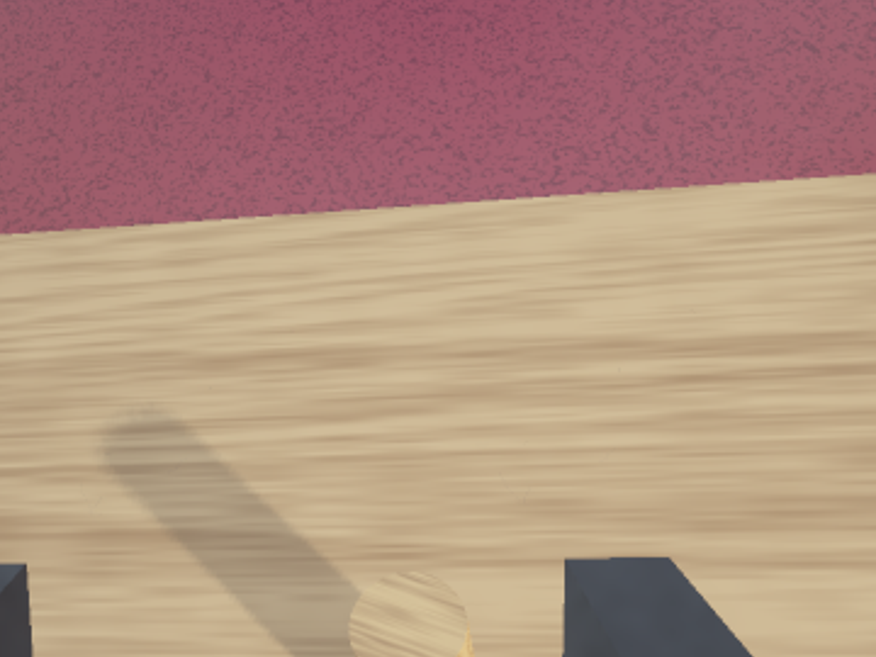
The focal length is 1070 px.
> How far to go forward till I'm level with the point at column 281, row 582? Use meters. Leave out the unit.
0.212
> What's the horizontal offset of the point at column 281, row 582 from the tool tip in this view? Use meters.
left by 0.018
> Looking at the image, how far left or right of the fingertips is the point at column 762, row 195? Use meters.
right by 0.174
> up or down in the picture so the gripper points at the point at column 762, row 195
up
> How far sideways must you move the gripper to be aligned with the point at column 660, row 366? Use meters.
right by 0.120
